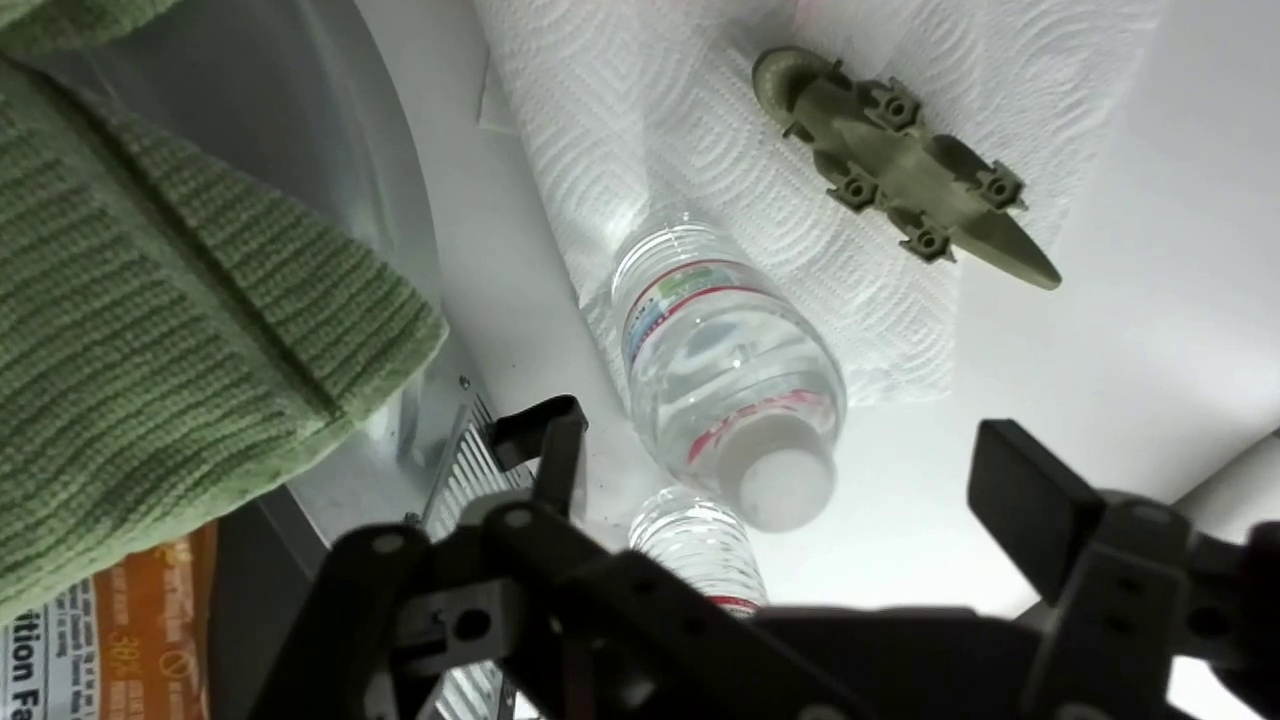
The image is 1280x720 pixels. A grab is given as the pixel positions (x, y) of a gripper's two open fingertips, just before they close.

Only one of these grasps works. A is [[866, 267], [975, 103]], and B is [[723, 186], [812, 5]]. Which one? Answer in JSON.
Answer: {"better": "A", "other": "off_balance"}

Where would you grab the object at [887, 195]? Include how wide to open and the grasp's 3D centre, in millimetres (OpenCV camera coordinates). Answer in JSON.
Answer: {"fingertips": [[855, 245], [963, 106]], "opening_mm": 71, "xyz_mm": [115, -81, 320]}

